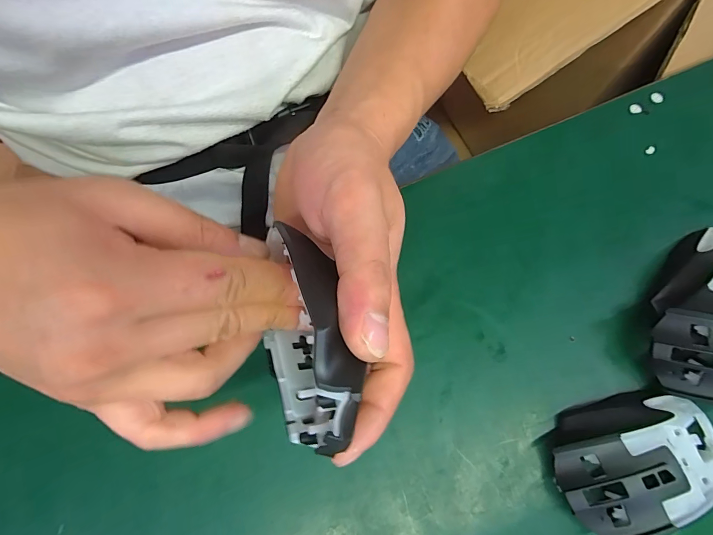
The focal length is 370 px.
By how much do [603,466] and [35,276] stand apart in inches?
11.79

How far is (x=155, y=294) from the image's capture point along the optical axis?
138mm

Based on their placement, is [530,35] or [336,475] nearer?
[336,475]

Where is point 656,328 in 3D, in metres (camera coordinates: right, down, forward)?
(0.203, 0.042, 0.242)

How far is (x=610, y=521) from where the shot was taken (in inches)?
8.20

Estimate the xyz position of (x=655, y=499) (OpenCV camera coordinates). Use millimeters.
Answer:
(171, 133, 200)

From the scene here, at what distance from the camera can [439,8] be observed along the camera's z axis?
23.6cm

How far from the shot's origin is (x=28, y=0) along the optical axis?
18.0 cm

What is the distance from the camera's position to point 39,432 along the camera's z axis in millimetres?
243

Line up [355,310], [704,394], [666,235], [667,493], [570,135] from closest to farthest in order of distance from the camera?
[355,310] → [667,493] → [704,394] → [666,235] → [570,135]

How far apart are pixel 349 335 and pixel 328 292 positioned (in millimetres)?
21

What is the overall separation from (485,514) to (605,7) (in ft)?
1.34

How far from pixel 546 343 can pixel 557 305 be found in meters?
0.03

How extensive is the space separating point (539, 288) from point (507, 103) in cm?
18.8

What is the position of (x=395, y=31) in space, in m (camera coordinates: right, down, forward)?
(0.025, -0.148, 0.237)

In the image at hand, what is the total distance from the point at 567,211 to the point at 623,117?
115mm

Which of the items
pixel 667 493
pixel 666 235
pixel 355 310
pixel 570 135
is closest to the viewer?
pixel 355 310

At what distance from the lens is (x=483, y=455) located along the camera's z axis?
240 millimetres

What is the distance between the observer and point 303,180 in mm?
168

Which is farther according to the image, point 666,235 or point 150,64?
point 666,235

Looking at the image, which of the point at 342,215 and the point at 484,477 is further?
the point at 484,477

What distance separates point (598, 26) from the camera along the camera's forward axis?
31.8 centimetres

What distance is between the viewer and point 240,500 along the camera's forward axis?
23.1cm
